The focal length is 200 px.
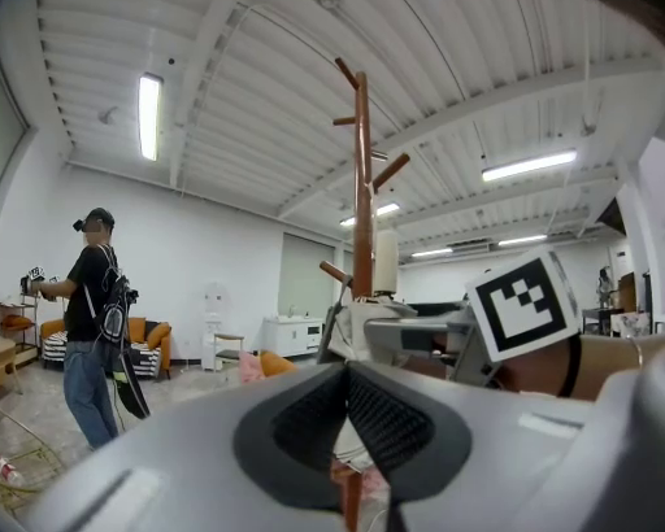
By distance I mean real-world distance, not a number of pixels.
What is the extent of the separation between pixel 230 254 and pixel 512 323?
3.536 metres

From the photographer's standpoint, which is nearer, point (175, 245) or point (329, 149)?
point (329, 149)

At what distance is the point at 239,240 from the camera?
10.621 feet

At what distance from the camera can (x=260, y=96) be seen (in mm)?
1413

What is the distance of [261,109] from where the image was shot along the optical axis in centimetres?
156.2

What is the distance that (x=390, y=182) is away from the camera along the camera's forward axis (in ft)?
8.858

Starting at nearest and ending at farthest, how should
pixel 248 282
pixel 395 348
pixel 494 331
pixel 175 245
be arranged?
1. pixel 494 331
2. pixel 395 348
3. pixel 175 245
4. pixel 248 282

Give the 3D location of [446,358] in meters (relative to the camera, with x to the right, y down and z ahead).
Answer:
(0.102, 0.084, 0.151)

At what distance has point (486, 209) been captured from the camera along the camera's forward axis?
3.061 metres

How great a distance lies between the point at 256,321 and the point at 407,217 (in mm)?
3451

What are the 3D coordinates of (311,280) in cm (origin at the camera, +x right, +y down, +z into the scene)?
(-46.6, 32.5, 422.1)

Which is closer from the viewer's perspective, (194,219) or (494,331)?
(494,331)

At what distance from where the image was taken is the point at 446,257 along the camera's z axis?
473.7 cm

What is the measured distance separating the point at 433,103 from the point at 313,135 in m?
1.259

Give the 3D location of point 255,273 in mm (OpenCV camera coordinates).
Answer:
(-1379, 126, 3366)

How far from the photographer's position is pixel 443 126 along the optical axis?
1.435m

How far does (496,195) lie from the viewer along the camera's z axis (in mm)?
2493

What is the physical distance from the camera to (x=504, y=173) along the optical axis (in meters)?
1.687

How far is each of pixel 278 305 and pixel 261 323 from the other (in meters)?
0.465

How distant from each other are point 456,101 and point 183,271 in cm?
398.0

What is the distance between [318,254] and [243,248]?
1.731m

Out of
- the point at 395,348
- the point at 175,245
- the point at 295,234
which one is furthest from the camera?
the point at 295,234
